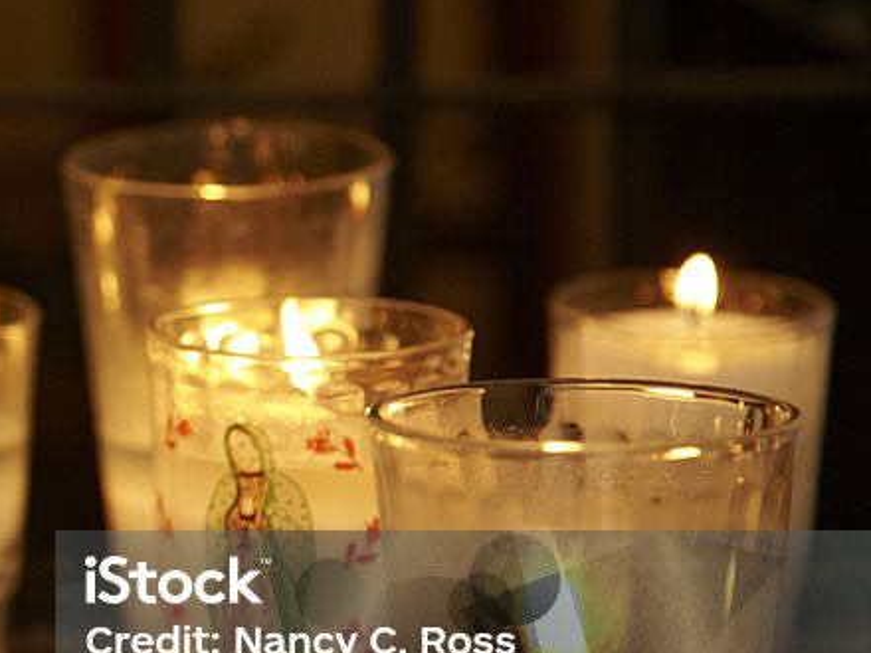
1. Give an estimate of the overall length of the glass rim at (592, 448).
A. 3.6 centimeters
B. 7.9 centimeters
B
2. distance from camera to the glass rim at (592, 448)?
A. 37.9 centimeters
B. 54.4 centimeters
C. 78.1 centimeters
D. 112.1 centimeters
C
